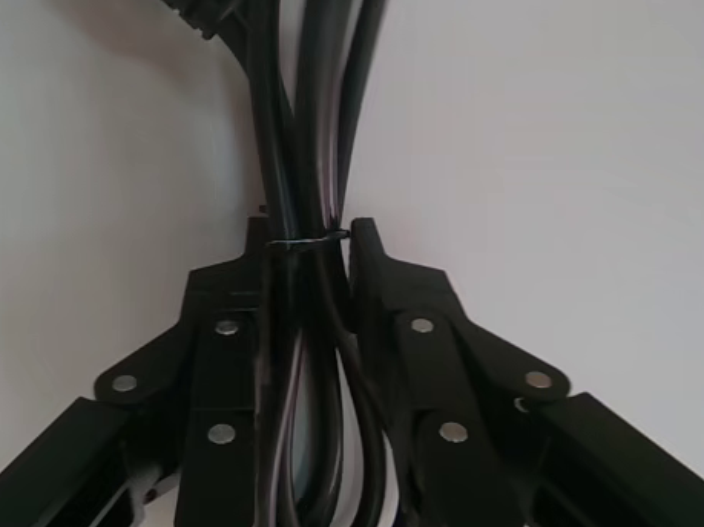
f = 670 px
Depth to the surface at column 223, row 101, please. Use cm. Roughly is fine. 16 cm.
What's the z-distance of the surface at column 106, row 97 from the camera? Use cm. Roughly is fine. 15 cm.
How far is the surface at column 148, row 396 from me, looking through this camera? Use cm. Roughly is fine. 9 cm.
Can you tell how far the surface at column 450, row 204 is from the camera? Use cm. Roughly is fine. 18 cm.
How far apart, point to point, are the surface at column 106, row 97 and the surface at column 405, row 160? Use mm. 75 mm.
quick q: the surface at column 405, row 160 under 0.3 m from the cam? Yes.
